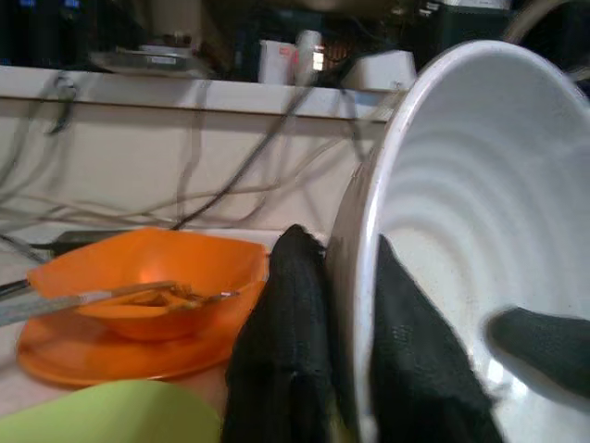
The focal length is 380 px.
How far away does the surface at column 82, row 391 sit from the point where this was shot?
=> It's 24.6 centimeters away.
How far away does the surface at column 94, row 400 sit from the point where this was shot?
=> It's 24.1 centimeters away.
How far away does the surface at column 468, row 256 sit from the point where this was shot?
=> It's 15.7 centimeters away.
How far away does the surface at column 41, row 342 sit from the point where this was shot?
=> It's 30.2 centimeters away.
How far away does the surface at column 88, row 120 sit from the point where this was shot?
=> It's 50.1 centimeters away.
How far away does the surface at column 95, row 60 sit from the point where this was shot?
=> It's 43.3 centimeters away.
